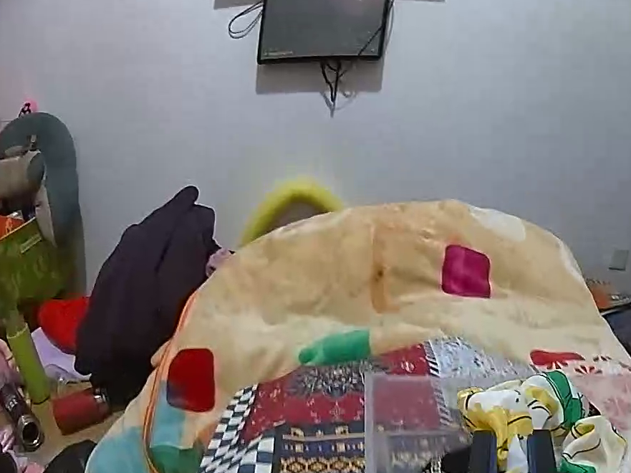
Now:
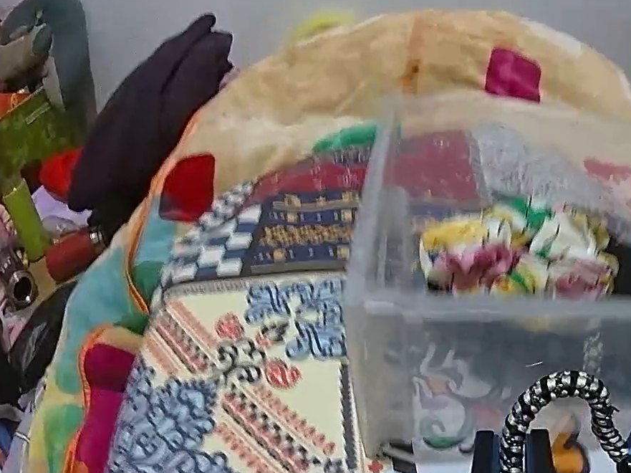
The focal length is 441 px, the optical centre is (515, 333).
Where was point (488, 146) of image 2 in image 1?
[445, 364]
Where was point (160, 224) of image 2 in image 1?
[169, 410]
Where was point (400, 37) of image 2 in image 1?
[365, 240]
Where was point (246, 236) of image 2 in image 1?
[267, 466]
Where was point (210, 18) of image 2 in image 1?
[193, 190]
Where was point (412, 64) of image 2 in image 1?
[377, 267]
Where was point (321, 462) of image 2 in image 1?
out of view
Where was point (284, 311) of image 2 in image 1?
out of view
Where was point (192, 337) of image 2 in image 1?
out of view
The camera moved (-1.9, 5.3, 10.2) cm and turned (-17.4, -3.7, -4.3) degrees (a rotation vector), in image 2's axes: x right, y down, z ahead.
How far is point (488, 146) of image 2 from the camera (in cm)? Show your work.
Match in image 1: (445, 364)
Lens distortion: too large to triangulate
Depth ≈ 37.7 cm
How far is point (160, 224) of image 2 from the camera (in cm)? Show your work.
Match in image 1: (169, 410)
Lens distortion: too large to triangulate
Depth ≈ 37.3 cm
